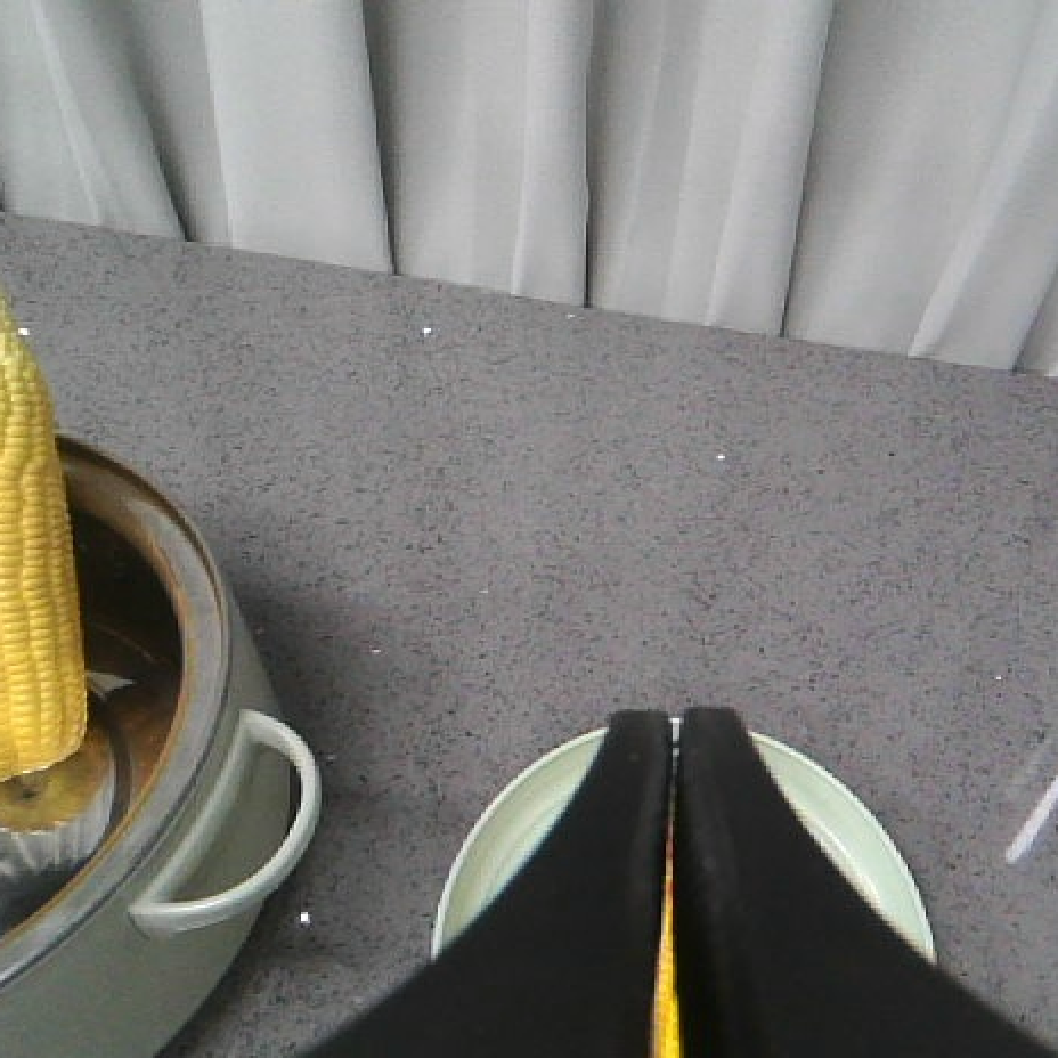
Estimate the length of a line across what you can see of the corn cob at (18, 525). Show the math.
True size ≈ 15.6 cm
Edges: (18, 329), (18, 774)
Size in the image = 774 − 329 = 445 px
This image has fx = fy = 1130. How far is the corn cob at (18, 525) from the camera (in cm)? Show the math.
Depth = focal length × true size ÷ size in the image = 1130 × 15.6 ÷ 445 = 39.6 cm
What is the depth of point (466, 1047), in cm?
6.1
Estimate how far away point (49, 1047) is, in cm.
34.2
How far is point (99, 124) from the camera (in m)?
0.655
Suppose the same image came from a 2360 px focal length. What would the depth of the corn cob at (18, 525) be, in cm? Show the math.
Depth = focal length × true size ÷ size in the image = 2360 × 15.6 ÷ 445 = 82.7 cm
